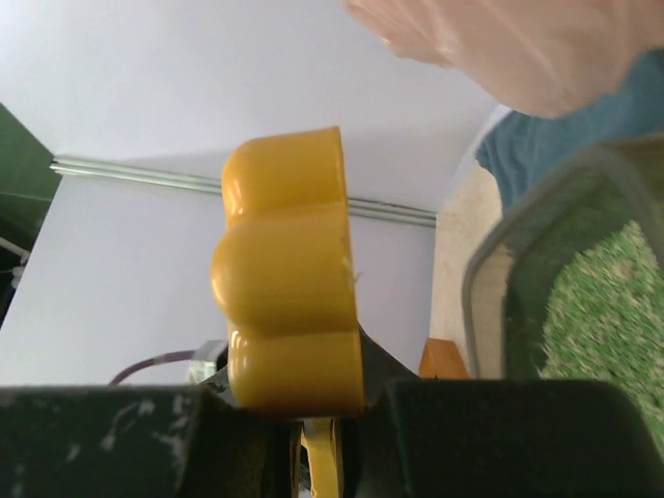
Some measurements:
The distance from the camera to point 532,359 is 36.6 centimetres.
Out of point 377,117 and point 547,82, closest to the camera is point 547,82.
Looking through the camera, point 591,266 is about 32.7 centimetres away.
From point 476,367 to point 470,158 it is 50.6 centimetres.
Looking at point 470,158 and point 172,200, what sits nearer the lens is point 470,158.
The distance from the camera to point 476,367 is 34.2 centimetres.
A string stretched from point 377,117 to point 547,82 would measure 55.6 centimetres.
